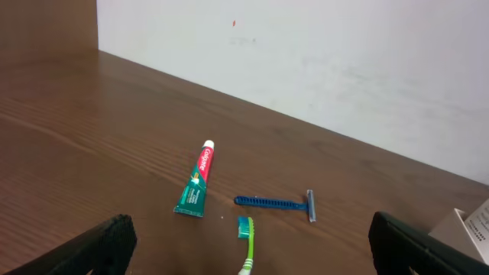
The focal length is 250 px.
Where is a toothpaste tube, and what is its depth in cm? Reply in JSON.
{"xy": [189, 206], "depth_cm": 29.6}
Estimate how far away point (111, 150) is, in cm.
35.5
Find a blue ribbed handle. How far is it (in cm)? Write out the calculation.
Pixel: (255, 202)
Edge pixels: (234, 199), (307, 207)
Span in pixels = √((307 - 234)² + (207 - 199)²) = 73 px
Physical span ≈ 10.6 cm
Distance = focal length · physical span / span in pixels = 250 · 10.6 / 73 = 36.3 cm
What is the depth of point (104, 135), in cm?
38.1
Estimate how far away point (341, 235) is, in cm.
33.2
